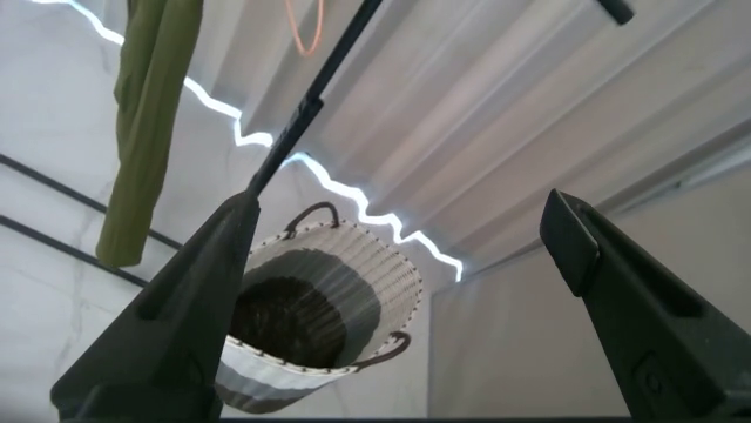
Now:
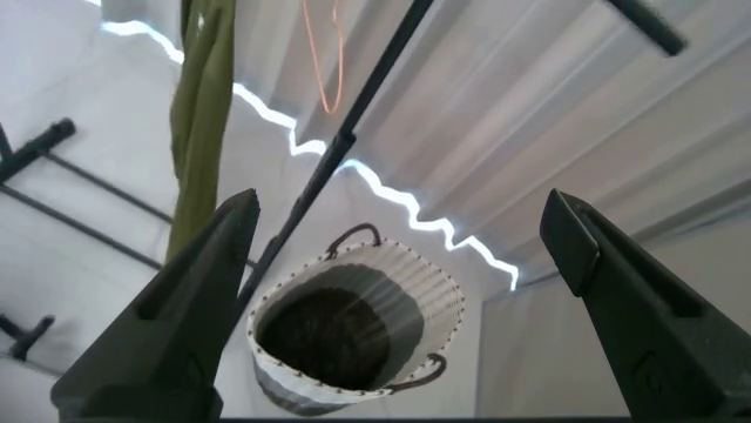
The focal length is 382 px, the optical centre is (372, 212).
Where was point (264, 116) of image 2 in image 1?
[207, 104]
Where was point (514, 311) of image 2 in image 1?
[462, 304]
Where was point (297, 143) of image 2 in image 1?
[242, 134]
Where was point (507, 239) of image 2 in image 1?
[452, 232]
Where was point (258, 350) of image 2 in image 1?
hidden
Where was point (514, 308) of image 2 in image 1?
[462, 300]
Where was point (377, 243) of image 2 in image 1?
[335, 225]
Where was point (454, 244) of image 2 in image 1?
[402, 238]
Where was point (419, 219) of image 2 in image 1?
[368, 213]
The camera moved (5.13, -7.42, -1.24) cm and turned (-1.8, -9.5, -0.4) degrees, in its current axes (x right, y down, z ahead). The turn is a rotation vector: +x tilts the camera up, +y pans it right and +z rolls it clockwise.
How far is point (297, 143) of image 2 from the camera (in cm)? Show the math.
Same point in image 1: (242, 134)
Lens distortion: small
Without the rotation = (242, 134) rotated by (1.8, 9.5, 0.4) degrees = (309, 124)
Parallax in y = 124 - 143 = -19 px
Pixels from centre = 124 - 212 = -88 px
Depth = (focal length * move down - pixels from centre * move ahead) / parallax = (382 * (-7.42) - (-88) * (-1.24)) / (-19) = (-2834.44 - 109.12) / (-19) = -2943.56 / (-19) = 154.9 cm
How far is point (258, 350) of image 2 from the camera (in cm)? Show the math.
Same point in image 1: hidden, so can't triangulate
Estimated depth: about 69.7 cm
